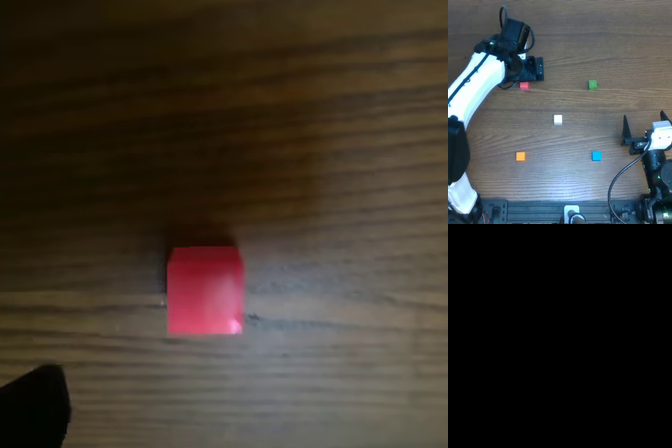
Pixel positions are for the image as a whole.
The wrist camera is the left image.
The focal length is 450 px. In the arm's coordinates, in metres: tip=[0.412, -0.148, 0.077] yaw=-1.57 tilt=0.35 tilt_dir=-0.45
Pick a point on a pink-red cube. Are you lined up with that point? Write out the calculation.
Pink-red cube: at (206, 291)
Going straight down, the gripper lands at: (245, 305)
Error right in the image ~ -0.014 m
Error up in the image ~ 0.005 m
Image right, in the arm's axes = (cos(yaw), sin(yaw)) = (cos(-1.57), sin(-1.57)) = (0.001, -1.000)
Image up, in the arm's axes = (-sin(yaw), cos(yaw)) = (1.000, 0.001)
Move = error right * image right + error up * image up = -0.014 * (0.001, -1.000) + 0.005 * (1.000, 0.001) = (0.005, 0.014) m
New position = tip + move = (0.412, -0.148) + (0.005, 0.014) = (0.417, -0.134) m
Length of the move = sqrt(0.005**2 + 0.014**2) = 0.015 m
Lined up (within 0.02 m)? 0.015 < 0.02, so yes
